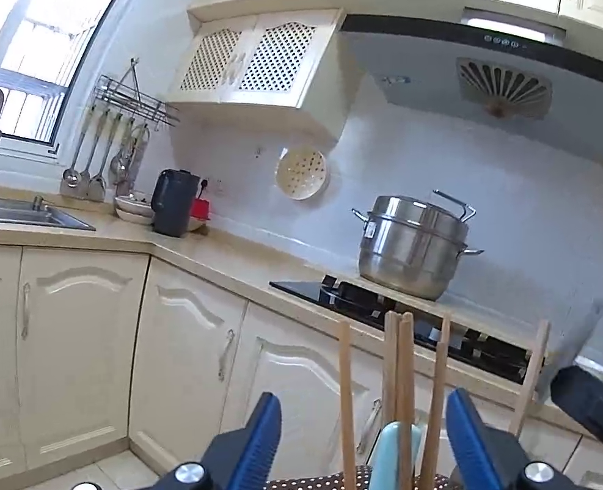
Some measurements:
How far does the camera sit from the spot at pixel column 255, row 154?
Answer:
It's roughly 66.0 in from the lens.
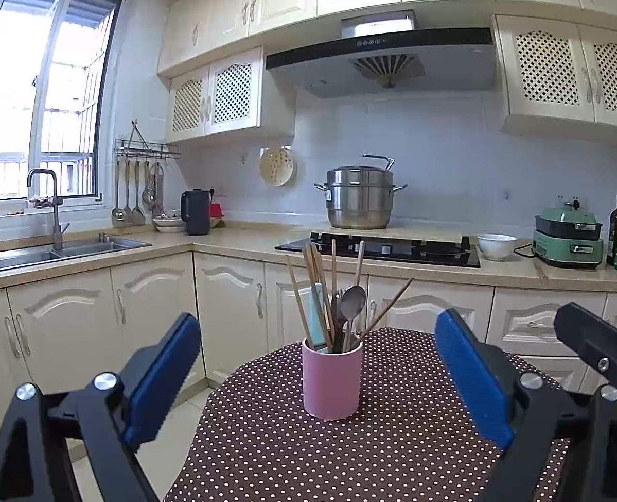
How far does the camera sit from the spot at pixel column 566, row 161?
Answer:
It's roughly 40.9 in from the lens.
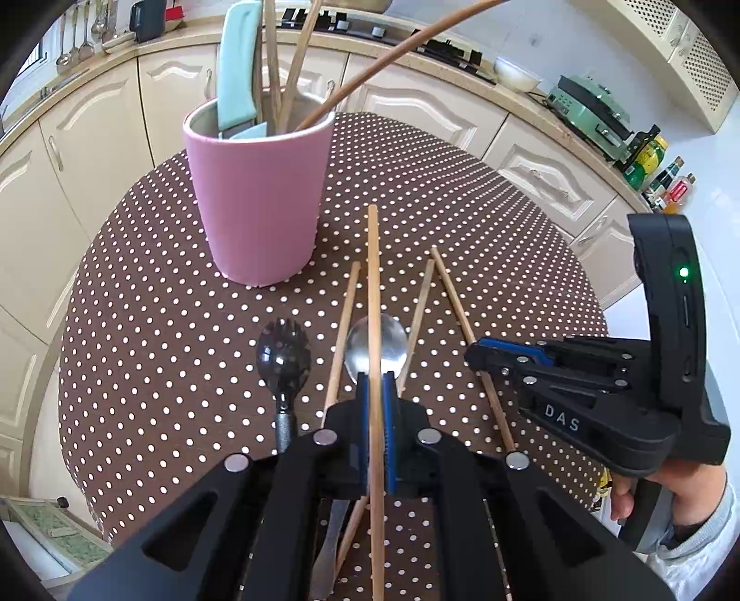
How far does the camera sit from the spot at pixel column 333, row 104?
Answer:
It's roughly 4.5 in from the lens.
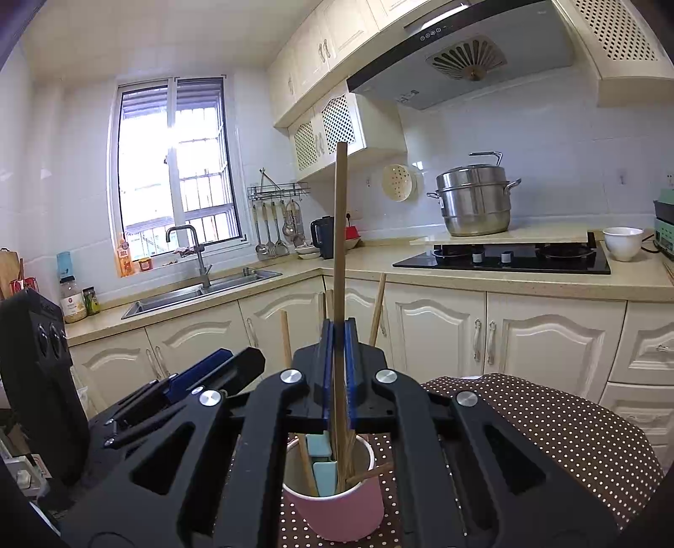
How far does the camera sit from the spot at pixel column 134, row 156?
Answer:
It's roughly 49.0 in from the lens.
